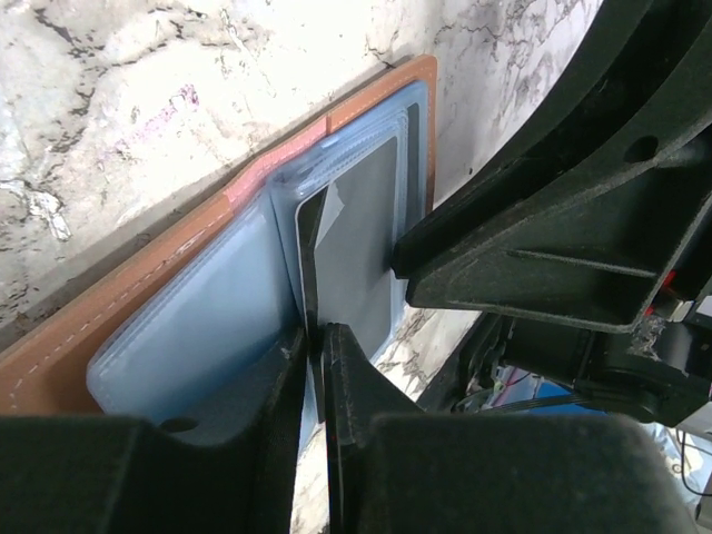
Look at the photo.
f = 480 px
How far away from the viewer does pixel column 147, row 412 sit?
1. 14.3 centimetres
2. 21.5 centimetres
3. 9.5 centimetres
3. 9.5 centimetres
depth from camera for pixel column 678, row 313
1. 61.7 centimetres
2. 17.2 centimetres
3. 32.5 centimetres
2. 17.2 centimetres
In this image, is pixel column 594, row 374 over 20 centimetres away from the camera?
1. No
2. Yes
2. Yes
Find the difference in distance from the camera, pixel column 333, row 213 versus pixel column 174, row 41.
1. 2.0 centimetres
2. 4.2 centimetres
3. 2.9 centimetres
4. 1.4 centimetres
2. 4.2 centimetres
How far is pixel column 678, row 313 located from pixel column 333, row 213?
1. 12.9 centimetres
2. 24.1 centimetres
1. 12.9 centimetres
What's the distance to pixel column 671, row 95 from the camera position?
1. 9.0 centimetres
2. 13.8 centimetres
2. 13.8 centimetres
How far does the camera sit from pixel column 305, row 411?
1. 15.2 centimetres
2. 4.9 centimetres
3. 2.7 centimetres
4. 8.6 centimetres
1. 15.2 centimetres
